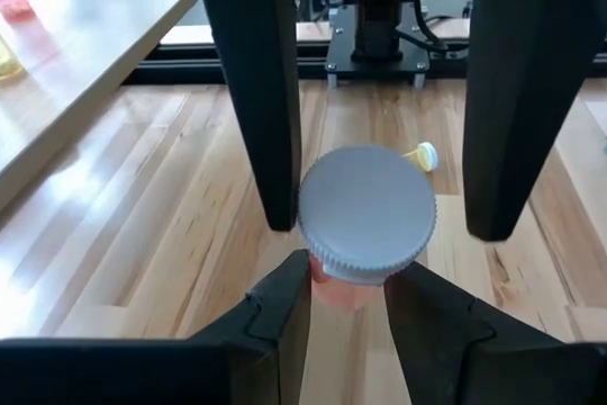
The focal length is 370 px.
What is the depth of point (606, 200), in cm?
29.7
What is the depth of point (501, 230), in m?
0.075
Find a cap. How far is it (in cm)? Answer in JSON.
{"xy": [367, 197], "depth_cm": 7.3}
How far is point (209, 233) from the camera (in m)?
0.307
